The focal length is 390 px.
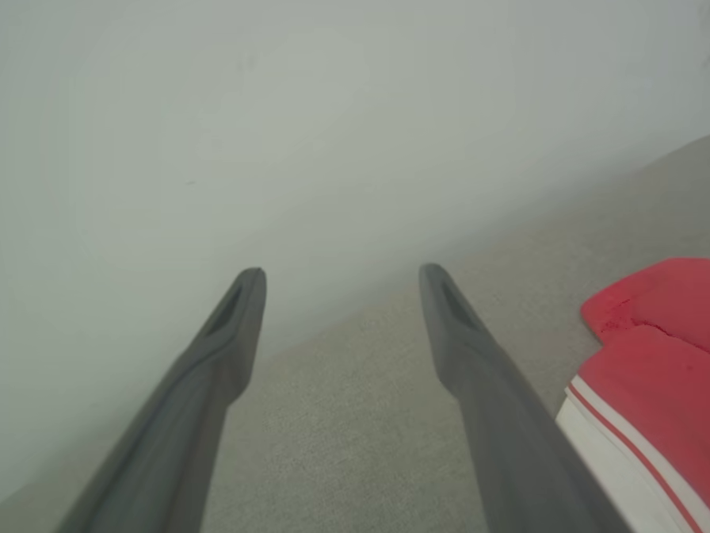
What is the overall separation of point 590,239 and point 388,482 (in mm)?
332

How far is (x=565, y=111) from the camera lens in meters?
0.560

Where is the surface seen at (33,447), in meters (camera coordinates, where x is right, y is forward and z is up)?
(-0.446, 0.540, -0.252)

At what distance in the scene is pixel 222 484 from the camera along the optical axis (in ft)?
1.053

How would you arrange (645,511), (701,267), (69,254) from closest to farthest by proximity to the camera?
(645,511) < (701,267) < (69,254)

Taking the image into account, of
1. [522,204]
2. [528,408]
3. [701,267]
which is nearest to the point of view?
[528,408]

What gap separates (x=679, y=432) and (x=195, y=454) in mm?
254

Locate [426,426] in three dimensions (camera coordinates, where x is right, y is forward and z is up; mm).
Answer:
(56, 306, -124)

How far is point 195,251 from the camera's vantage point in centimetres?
47.7

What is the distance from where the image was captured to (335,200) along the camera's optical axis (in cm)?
50.5

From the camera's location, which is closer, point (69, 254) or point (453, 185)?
point (69, 254)

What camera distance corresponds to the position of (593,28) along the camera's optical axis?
507mm

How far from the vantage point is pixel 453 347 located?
7.9 cm

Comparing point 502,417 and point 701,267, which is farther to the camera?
point 701,267

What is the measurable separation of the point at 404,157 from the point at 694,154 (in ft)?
1.322

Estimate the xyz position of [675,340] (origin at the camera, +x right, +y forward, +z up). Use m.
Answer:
(0.200, 0.235, -0.047)

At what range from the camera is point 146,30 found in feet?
1.158

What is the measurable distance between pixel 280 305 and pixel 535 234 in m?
0.349

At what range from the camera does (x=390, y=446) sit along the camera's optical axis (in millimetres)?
303

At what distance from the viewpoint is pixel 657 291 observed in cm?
28.5

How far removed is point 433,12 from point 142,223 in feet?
1.344

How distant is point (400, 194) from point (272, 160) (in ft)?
0.595

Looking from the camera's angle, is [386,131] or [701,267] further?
[386,131]
